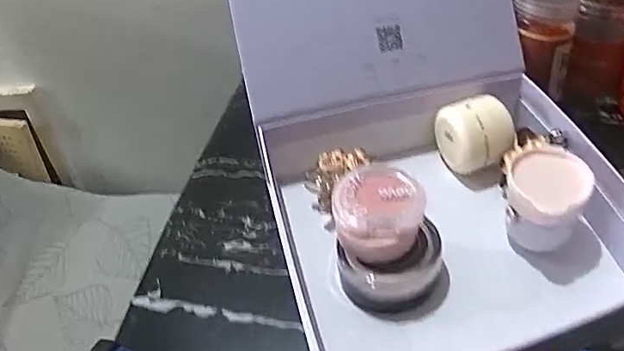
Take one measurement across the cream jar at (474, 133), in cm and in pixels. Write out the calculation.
True size: about 5.6 cm
Edge pixels: (463, 99), (487, 170)
Size in pixels = sqrt((487 - 463)^2 + (170 - 99)^2) = 75 px
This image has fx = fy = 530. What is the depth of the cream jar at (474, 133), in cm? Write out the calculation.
Depth = focal length * true size / size in pixels = 530 * 5.6 / 75 = 39.6 cm
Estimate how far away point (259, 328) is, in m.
0.33
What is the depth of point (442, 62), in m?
0.40
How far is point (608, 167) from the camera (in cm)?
33.4
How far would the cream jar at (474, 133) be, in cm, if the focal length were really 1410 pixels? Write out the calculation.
Depth = focal length * true size / size in pixels = 1410 * 5.6 / 75 = 105.3 cm
